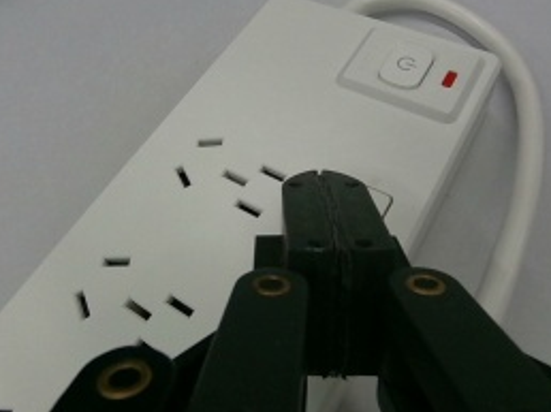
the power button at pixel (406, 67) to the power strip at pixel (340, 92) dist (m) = 0.022
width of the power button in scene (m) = 0.012
